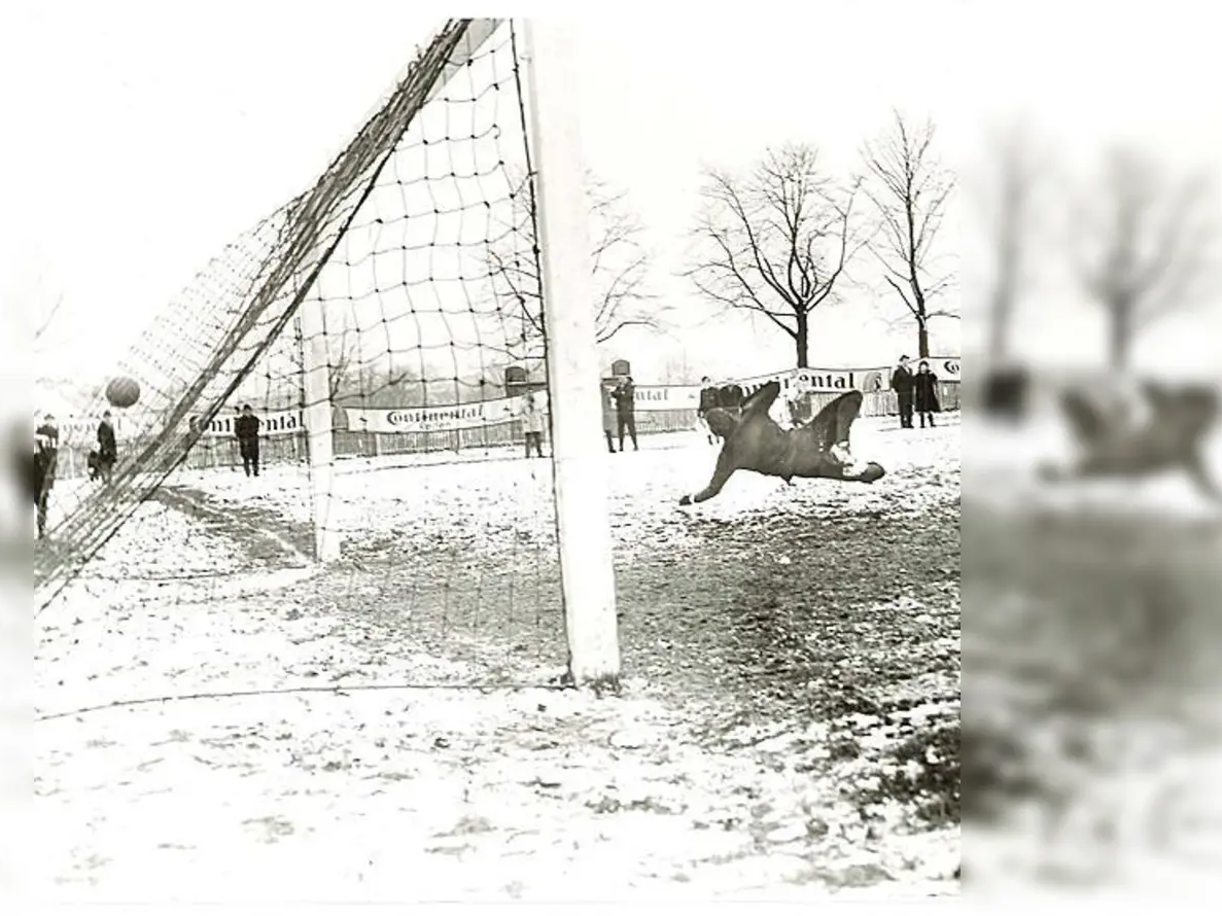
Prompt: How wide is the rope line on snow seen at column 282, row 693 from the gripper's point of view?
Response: 0.02 metres.

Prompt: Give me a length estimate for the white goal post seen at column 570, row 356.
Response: 2.20 metres.

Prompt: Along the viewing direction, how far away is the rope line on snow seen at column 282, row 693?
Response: 4.65 metres.

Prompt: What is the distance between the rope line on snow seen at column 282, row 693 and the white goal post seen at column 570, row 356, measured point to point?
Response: 1.72 metres.

